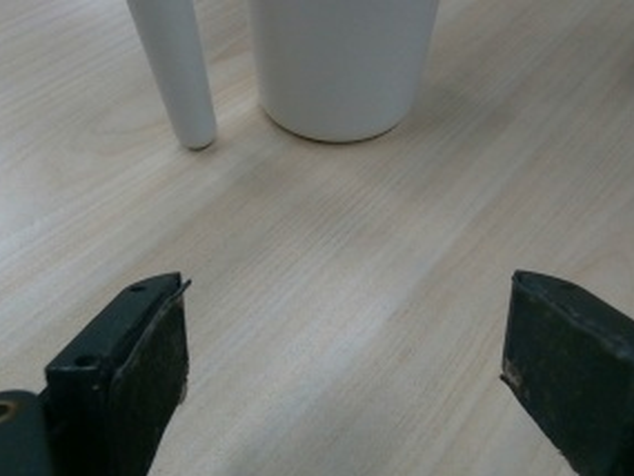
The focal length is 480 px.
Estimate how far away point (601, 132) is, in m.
0.20
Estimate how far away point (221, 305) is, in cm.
15.8
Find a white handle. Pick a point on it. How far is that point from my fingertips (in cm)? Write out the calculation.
Where the fingertips would meet: at (350, 299), depth ≈ 11.4 cm
White handle: at (183, 72), depth ≈ 17.0 cm
Forward = object depth - fingertip depth = 17.0 - 11.4 = 5.6 cm
Right of the fingertips ≈ -5.4 cm
Down from the fingertips ≈ -7.6 cm
Total distance = sqrt(forward^2 + right^2 + down^2) = sqrt(5.6^2 + (-5.4)^2 + (-7.6)^2) = 10.9 cm
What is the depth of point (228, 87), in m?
0.23
